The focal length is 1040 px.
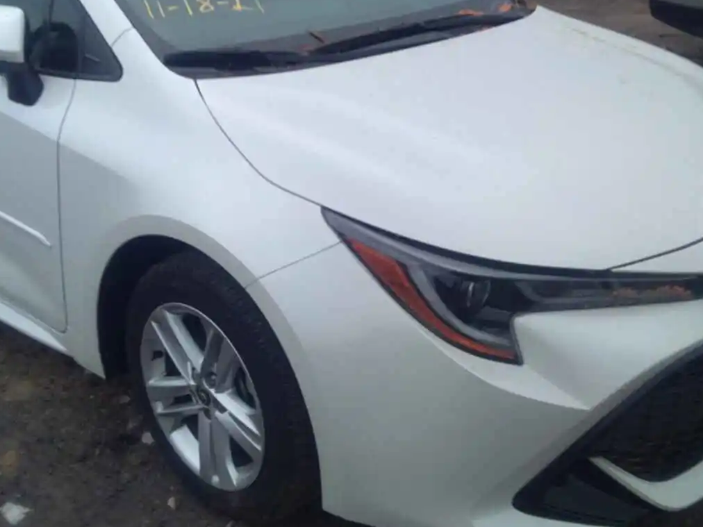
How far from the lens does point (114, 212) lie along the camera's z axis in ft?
8.68

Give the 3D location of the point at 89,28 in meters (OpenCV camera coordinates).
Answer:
(-0.71, -0.64, 2.79)

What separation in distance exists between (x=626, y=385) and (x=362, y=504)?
66 cm

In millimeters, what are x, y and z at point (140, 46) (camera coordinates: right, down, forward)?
(-555, -572, 2704)

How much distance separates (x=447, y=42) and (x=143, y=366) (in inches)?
50.7

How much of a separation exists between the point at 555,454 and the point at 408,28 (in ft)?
4.75

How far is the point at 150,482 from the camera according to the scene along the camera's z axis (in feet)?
9.78

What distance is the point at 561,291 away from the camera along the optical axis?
2179mm

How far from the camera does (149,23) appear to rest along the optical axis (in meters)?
2.77

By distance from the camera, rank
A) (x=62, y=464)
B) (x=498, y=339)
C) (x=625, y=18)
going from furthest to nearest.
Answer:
(x=625, y=18) → (x=62, y=464) → (x=498, y=339)

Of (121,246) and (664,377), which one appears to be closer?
(664,377)

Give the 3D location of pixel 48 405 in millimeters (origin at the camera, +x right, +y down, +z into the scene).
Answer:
(-975, 455, 3345)

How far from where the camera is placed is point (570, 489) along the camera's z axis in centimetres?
230

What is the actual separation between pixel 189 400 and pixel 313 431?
1.71ft

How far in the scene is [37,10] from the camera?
2.95 meters

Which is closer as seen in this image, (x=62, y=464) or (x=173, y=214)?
(x=173, y=214)

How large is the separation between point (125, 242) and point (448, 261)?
92 centimetres

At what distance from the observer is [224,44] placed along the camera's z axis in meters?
2.81

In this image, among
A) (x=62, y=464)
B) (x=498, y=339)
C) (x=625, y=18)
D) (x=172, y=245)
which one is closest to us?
(x=498, y=339)

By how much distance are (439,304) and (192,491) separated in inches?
41.6

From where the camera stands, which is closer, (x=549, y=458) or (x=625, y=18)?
(x=549, y=458)

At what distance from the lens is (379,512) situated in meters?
2.38

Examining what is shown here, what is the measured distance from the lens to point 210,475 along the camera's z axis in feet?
9.05
